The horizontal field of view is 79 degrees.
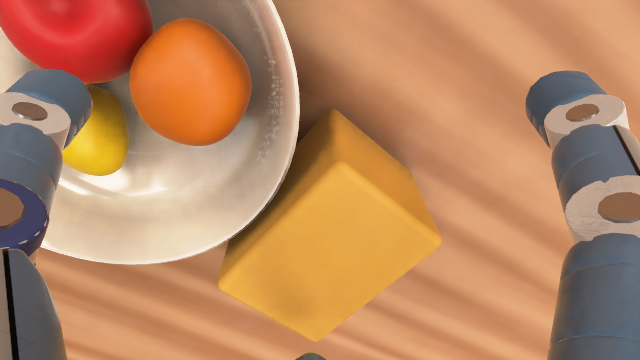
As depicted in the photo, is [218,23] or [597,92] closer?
[597,92]

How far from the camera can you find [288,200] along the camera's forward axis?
6.84 inches

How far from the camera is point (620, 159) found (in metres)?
0.076

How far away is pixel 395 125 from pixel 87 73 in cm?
14.9

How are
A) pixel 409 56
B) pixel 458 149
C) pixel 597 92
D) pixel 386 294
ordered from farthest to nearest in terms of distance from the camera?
pixel 386 294, pixel 458 149, pixel 409 56, pixel 597 92

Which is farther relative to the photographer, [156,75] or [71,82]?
[156,75]

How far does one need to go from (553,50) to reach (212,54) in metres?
0.169

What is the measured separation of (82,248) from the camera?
198 mm

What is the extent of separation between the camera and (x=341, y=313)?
0.195 meters

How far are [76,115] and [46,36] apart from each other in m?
0.061

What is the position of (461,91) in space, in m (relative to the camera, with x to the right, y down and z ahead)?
(0.076, -0.047, 0.210)

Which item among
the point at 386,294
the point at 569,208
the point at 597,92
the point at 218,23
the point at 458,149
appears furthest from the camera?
the point at 386,294

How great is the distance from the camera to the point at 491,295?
0.940 feet

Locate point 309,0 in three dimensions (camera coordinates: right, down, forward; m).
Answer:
(-0.005, -0.085, 0.186)

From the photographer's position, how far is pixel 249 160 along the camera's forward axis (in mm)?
203

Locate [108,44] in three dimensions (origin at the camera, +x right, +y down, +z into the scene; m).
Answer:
(-0.079, -0.051, 0.146)

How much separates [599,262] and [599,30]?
18.6 centimetres

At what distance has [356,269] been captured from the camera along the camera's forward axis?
0.592 ft

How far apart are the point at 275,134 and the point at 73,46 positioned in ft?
0.277

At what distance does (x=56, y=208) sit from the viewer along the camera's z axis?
203mm

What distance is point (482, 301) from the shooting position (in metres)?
0.290

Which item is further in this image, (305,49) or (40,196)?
(305,49)
